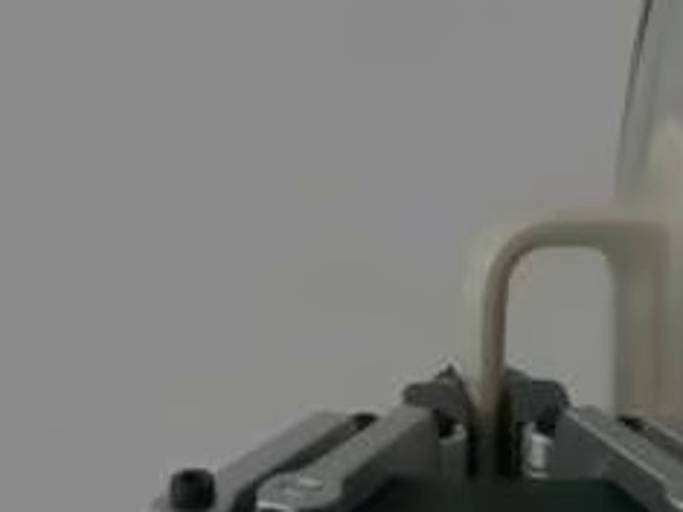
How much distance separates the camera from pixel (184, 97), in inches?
It's roughly 20.5 inches from the lens.

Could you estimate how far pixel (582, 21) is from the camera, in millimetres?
496 millimetres.

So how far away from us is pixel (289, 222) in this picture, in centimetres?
Maybe 52.4 centimetres.

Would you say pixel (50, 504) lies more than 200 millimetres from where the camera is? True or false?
true

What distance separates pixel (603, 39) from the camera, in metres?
The depth is 0.496 metres.

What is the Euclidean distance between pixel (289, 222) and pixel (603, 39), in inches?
roughly 7.7 inches

